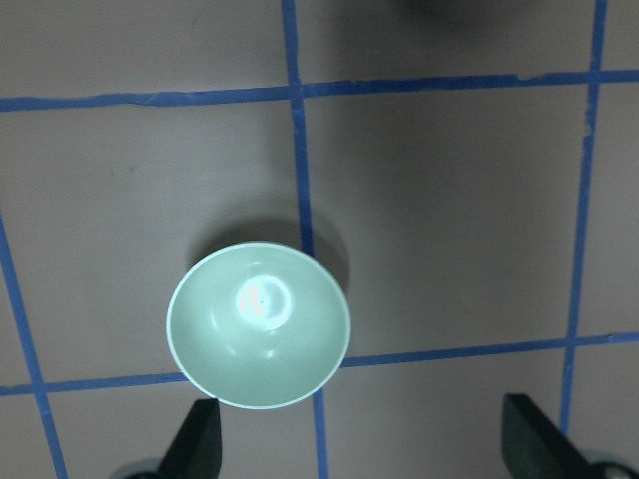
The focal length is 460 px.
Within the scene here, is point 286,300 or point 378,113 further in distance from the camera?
point 286,300

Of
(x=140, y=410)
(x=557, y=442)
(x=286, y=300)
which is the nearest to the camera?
(x=557, y=442)

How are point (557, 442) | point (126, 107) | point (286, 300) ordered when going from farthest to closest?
1. point (286, 300)
2. point (126, 107)
3. point (557, 442)

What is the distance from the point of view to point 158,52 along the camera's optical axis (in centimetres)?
34.0

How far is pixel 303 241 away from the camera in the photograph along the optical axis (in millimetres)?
389

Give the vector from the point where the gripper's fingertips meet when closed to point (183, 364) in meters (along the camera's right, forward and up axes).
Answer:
(-0.117, 0.187, -0.035)

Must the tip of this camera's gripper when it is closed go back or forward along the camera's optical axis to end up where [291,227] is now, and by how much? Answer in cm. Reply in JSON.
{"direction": "forward", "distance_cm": 22.4}

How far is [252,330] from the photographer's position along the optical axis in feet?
1.29

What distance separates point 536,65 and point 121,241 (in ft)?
1.18

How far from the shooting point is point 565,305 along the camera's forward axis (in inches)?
16.75

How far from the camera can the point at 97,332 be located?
394 millimetres

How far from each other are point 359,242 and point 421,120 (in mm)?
111

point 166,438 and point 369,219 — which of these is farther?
point 166,438

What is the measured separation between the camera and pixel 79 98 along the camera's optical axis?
344 millimetres

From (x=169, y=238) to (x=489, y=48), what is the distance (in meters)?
0.29

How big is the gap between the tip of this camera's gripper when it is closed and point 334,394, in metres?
0.28

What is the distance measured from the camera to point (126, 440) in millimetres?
422

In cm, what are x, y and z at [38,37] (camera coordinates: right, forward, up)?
(-20.4, 33.0, 14.6)

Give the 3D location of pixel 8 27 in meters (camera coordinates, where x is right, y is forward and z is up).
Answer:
(-0.223, 0.327, 0.152)

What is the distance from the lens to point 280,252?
0.36 metres

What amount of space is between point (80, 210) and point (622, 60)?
1.473 feet

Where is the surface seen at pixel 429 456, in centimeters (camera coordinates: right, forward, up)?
(10.6, 45.8, -21.3)

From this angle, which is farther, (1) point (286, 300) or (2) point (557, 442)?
(1) point (286, 300)

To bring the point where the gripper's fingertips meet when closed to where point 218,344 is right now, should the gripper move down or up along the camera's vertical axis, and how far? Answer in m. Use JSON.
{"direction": "down", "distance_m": 0.028}

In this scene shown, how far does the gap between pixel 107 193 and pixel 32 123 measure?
7.2 cm

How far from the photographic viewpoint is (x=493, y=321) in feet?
1.39

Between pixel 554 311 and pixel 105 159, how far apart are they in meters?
0.41
